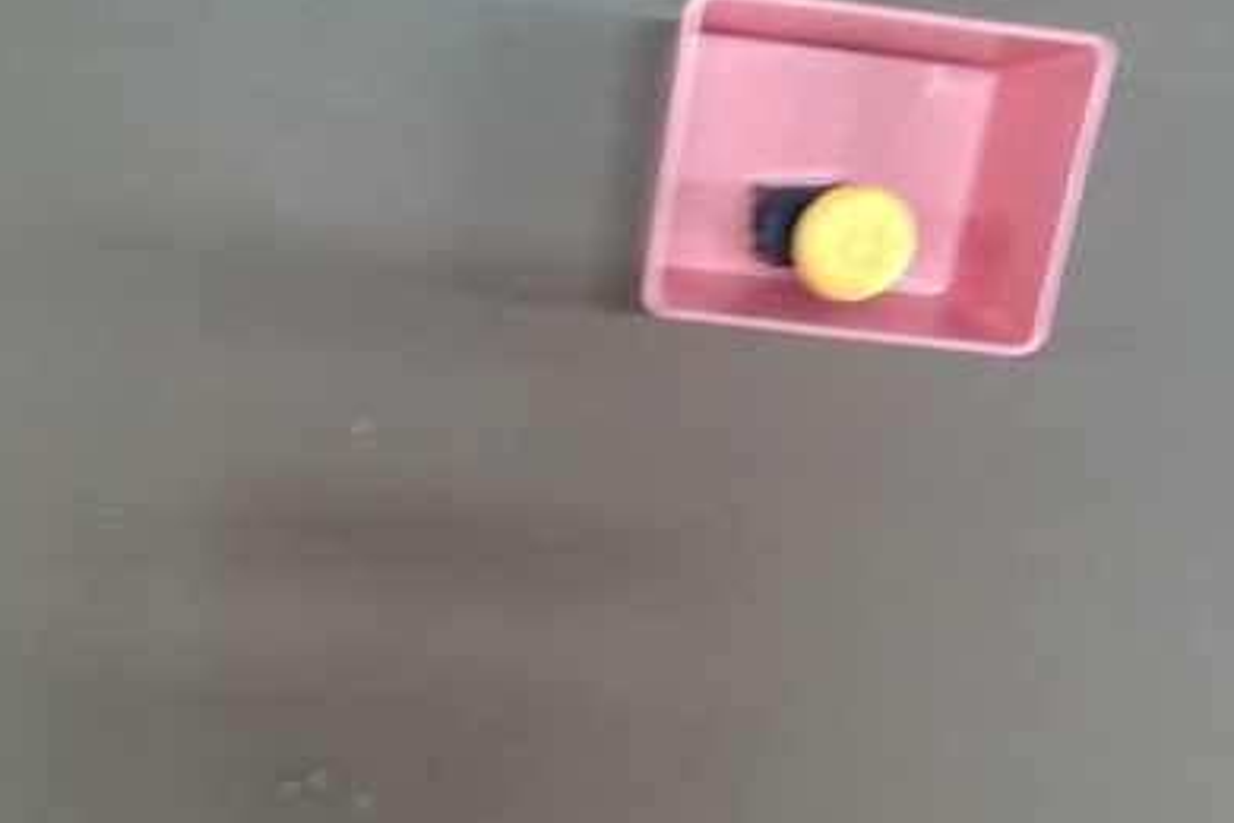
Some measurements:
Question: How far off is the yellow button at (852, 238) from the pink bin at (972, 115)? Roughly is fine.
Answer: Around 0.11 meters, point to point.

